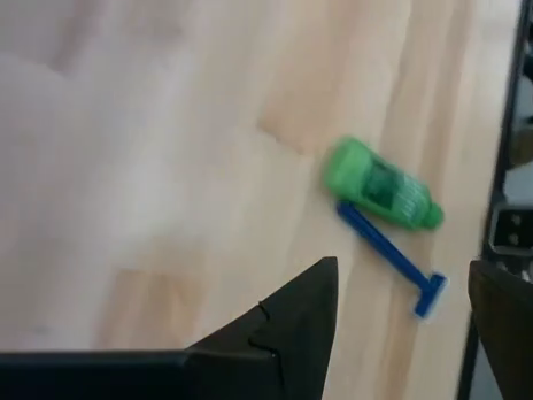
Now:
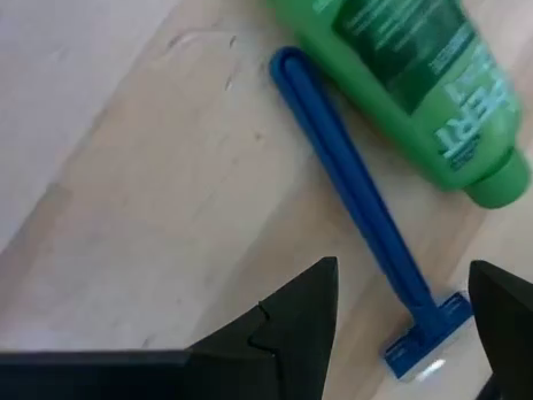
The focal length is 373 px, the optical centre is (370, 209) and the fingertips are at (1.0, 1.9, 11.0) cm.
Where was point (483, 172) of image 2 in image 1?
[423, 217]
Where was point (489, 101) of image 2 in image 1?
[414, 191]
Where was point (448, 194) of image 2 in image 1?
[413, 230]
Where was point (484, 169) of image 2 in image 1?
[423, 216]
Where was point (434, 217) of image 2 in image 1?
[411, 242]
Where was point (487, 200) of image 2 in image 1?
[430, 226]
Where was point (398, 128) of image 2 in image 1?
[388, 215]
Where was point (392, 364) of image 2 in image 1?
[419, 313]
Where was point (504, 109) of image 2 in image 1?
[421, 191]
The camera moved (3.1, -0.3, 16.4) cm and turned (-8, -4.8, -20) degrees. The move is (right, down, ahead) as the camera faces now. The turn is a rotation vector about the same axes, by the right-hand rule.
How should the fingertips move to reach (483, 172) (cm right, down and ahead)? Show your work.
Same point in image 1: (423, 217)
Lens distortion: small
Without the rotation = (423, 217) rotated by (8, 4.8, 20) degrees = (458, 189)
Disparity in x = 458 - 483 = -25 px
Pixels from centre = 458 - 370 = 88 px
Depth = (focal length * move right - pixels from centre * move ahead) / disparity = (373 * 3.1 - 88 * 16.4) / (-25) = (1156.3 - 1443.2) / (-25) = -286.9 / (-25) = 11.5 cm
Right of the camera = (x - centre x) * depth / focal length = (483 - 370) * 11.5 / 373 = 3.5 cm
Down from the camera = (y - centre y) * depth / focal length = (172 - 209) * 11.5 / 373 = -1.1 cm
From the fingertips = (right, down, depth) - fingertips = (3.5, -1.1, 11.5) - (1.0, 1.9, 11.0) = (2.5, -3.0, 0.5) cm
If I closed now, would that point be between the fingertips? no
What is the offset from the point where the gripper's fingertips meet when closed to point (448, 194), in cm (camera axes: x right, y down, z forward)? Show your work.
Same point in image 1: (413, 230)
Lens distortion: small
Without the rotation = (413, 230) rotated by (8, 4.8, 20) degrees = (444, 198)
Disparity in x = 444 - 448 = -4 px, too small to triangulate
Depth by eye ~ 13.6 cm
Right of the camera = (x - centre x) * depth / focal length = (448 - 370) * 13.6 / 373 = 2.8 cm
Down from the camera = (y - centre y) * depth / focal length = (194 - 209) * 13.6 / 373 = -0.5 cm
From the fingertips = (right, down, depth) - fingertips = (2.8, -0.5, 13.6) - (1.0, 1.9, 11.0) = (1.8, -2.4, 2.6) cm
If I closed now, would that point be between the fingertips? no
